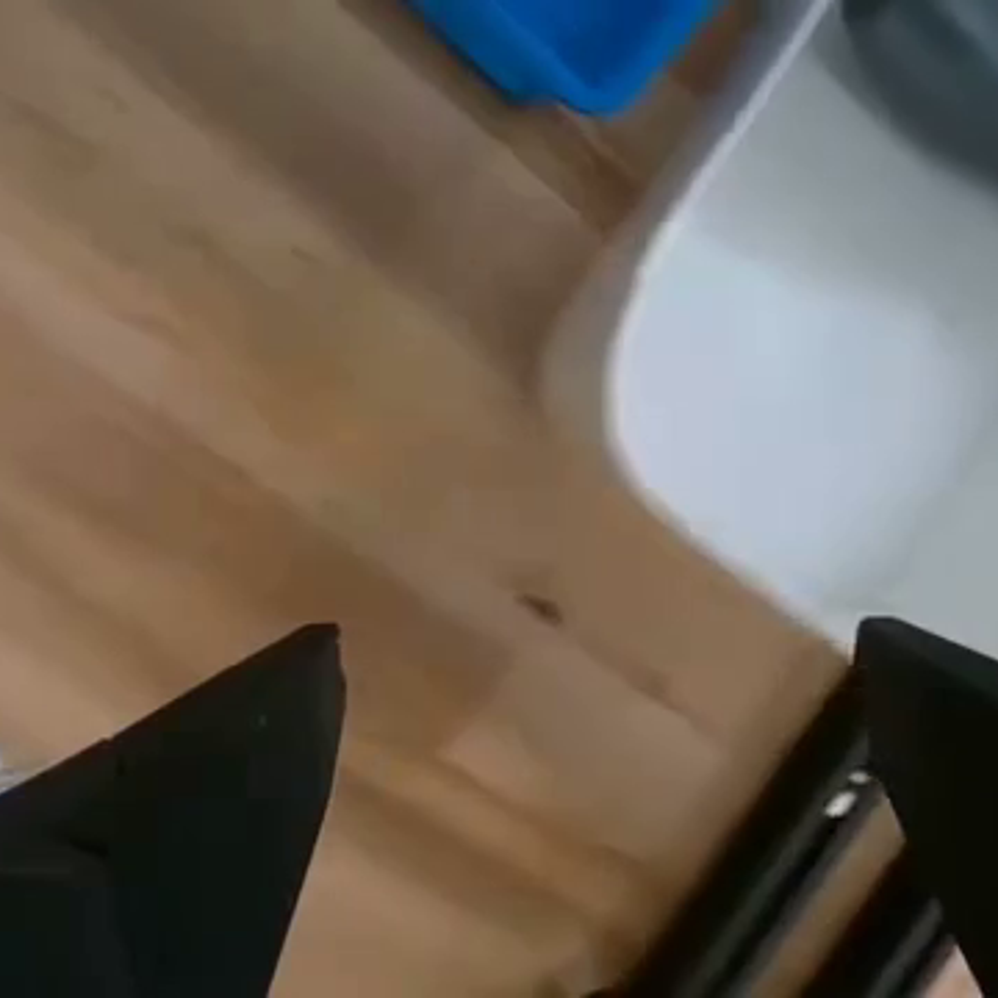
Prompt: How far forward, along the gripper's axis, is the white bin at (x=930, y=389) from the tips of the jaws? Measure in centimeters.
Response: 16.0

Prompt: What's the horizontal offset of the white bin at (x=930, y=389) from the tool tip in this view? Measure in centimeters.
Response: 10.5 to the right

